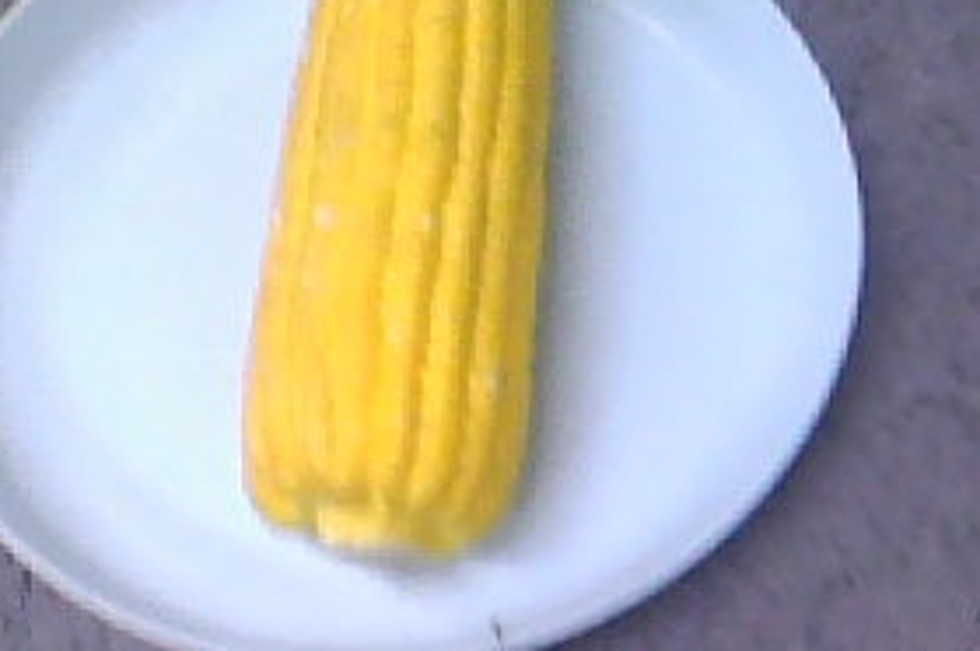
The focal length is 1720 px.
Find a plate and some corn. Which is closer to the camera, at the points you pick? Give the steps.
Plate: pixel (64, 313), depth ~ 34.6 cm
Corn: pixel (414, 152), depth ~ 30.4 cm
Comparison: 30.4 < 34.6
Closer: corn
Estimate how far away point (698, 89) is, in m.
0.35
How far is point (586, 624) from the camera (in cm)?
29.9
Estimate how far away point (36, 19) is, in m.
0.36
